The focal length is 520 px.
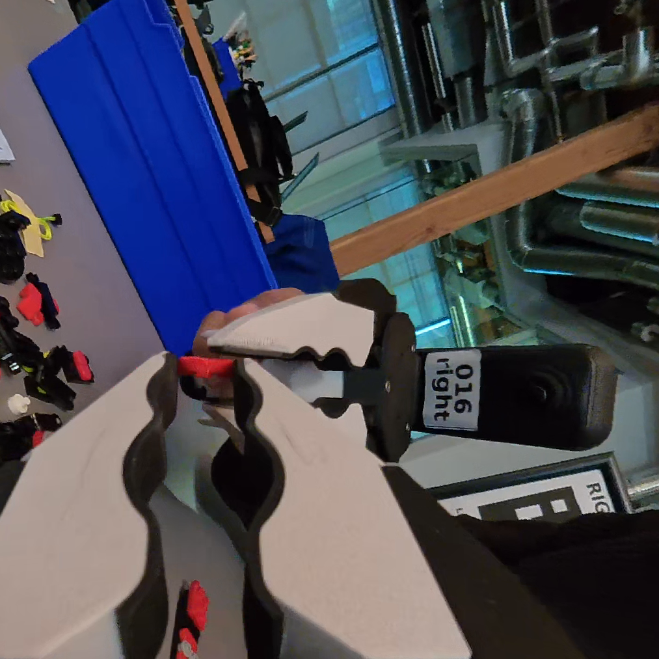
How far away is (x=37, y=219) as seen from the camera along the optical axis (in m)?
0.266

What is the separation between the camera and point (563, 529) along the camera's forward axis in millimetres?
424

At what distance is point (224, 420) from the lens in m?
0.195

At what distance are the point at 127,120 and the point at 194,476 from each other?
26.0 centimetres

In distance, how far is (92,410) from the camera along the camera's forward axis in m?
0.099

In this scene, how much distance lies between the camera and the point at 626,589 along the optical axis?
346mm

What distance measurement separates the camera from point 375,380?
0.814ft

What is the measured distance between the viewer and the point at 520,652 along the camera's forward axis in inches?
2.60

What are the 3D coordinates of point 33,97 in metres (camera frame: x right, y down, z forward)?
(-0.205, -0.158, 0.353)

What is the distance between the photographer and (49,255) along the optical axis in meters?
0.273

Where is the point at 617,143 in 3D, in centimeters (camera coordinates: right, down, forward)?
(132.8, -85.8, 313.3)

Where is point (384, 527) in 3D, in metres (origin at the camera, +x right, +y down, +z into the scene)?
(0.008, 0.031, 0.082)

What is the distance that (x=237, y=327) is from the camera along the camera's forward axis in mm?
161
